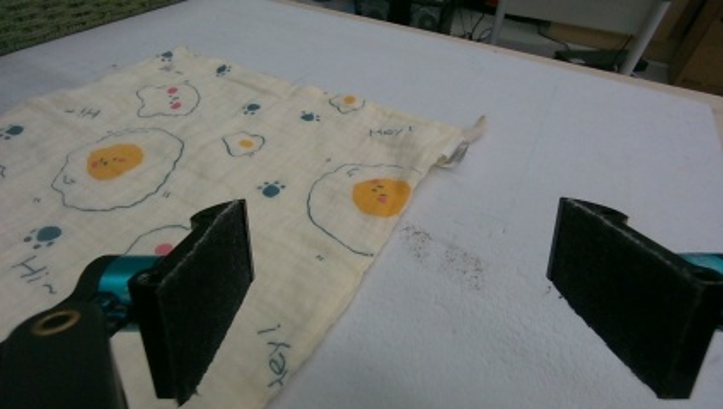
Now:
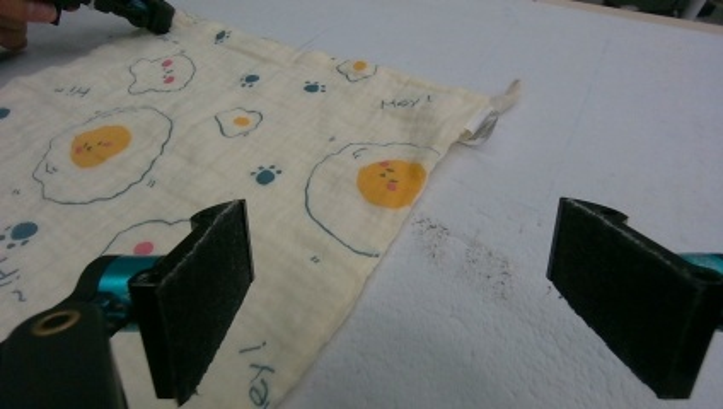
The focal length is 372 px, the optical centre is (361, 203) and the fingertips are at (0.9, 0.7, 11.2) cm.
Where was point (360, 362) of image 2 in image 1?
[361, 339]
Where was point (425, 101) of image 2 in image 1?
[407, 131]
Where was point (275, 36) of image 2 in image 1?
[271, 72]
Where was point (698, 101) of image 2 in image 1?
[628, 138]
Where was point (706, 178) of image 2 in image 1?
[634, 197]
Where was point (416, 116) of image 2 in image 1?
[400, 143]
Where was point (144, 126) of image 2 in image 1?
[155, 145]
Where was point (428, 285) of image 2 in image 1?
[415, 279]
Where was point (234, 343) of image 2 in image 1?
[252, 325]
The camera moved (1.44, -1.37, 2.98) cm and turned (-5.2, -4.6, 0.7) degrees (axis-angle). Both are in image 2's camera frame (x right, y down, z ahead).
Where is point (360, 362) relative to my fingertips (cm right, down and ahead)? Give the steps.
Same point in image 1: (361, 339)
Lens distortion: small
With the camera's turn undone = (361, 339) rotated by (5.2, 4.6, -0.7) degrees = (392, 302)
Disparity in y = 302 − 362 = -60 px
Pixels from centre = 302 − 203 = 99 px
Depth = (focal length × move down − pixels from centre × move ahead) / disparity = (372 × (-1.37) − 99 × 2.98) / (-60) = (-509.64 − 295.02) / (-60) = -804.66 / (-60) = 13.4 cm
Right of the camera = (x − centre x) × depth / focal length = (360 − 361) × 13.4 / 372 = 0.0 cm
Down from the camera = (y − centre y) × depth / focal length = (362 − 203) × 13.4 / 372 = 5.7 cm
From the fingertips = (right, down, depth) − fingertips = (0.0, 5.7, 13.4) − (0.9, 0.7, 11.2) = (-0.9, 5.0, 2.2) cm
Between the fingers? no
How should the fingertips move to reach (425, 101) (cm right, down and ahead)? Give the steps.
Same point in image 1: (407, 131)
Lens distortion: small
With the camera's turn undone = (407, 131) rotated by (5.2, 4.6, -0.7) degrees = (438, 93)
Disparity in x = 438 − 425 = 13 px
Pixels from centre = 438 − 361 = 77 px
Depth = (focal length × move right − pixels from centre × move ahead) / disparity = (372 × 1.44 − 77 × 2.98) / 13 = (535.68 − 229.46) / 13 = 306.22 / 13 = 23.6 cm
Right of the camera = (x − centre x) × depth / focal length = (425 − 361) × 23.6 / 372 = 4.1 cm
Down from the camera = (y − centre y) × depth / focal length = (101 − 203) × 23.6 / 372 = -6.5 cm
From the fingertips = (right, down, depth) − fingertips = (4.1, -6.5, 23.6) − (0.9, 0.7, 11.2) = (3.2, -7.2, 12.4) cm
Between the fingers? no
